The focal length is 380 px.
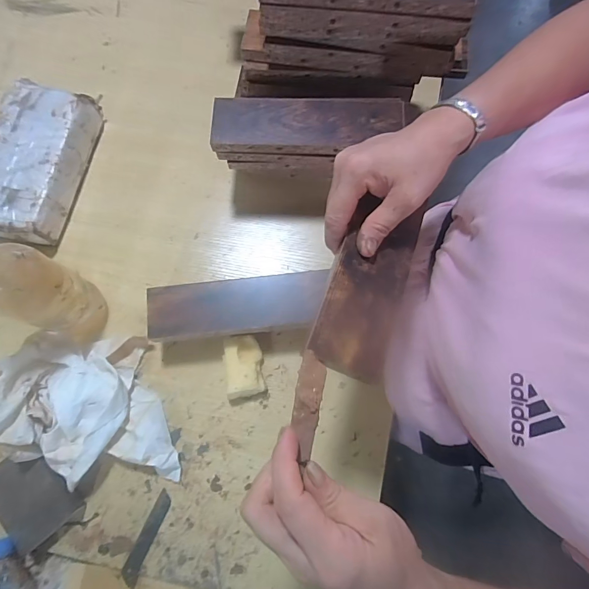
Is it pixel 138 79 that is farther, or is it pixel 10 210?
pixel 138 79

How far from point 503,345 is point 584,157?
0.123 meters

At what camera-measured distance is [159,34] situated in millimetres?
605

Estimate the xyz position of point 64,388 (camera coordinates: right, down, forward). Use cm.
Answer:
(-25.8, 10.6, 43.0)

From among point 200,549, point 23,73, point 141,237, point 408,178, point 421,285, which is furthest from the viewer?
point 23,73

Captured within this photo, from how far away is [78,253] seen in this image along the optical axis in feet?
1.705

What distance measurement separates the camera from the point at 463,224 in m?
0.330

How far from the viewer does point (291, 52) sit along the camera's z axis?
44.9cm

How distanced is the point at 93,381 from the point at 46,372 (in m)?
0.054

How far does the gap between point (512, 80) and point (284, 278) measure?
28.4cm

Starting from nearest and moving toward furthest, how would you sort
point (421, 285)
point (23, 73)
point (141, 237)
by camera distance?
point (421, 285), point (141, 237), point (23, 73)

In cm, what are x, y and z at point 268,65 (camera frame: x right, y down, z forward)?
(-3.1, -28.0, 46.8)

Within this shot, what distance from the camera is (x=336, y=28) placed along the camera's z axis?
1.337ft

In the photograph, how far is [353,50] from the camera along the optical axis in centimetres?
43.6

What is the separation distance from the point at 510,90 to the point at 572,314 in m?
0.209

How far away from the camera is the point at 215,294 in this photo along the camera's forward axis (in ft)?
1.447

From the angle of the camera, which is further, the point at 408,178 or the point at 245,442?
the point at 245,442

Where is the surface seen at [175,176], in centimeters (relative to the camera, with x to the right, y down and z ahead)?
(-17.1, -17.0, 55.2)

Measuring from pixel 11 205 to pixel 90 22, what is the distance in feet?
1.200

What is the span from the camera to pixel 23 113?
50.6cm

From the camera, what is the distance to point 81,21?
62.3cm

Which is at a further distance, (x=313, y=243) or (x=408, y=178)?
(x=313, y=243)

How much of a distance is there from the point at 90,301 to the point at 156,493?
23.9cm
